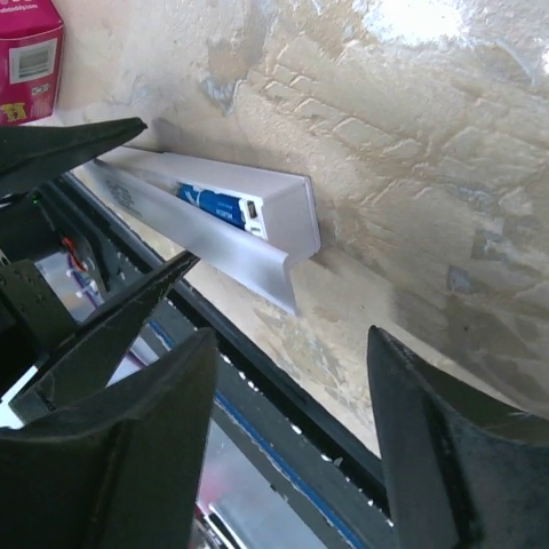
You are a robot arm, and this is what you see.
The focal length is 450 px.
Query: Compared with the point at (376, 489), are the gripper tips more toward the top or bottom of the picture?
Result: Top
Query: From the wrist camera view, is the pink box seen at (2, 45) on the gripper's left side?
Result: Yep
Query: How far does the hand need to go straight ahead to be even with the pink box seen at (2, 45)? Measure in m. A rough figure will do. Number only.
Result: 0.16
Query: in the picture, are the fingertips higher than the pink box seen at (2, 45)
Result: Nope
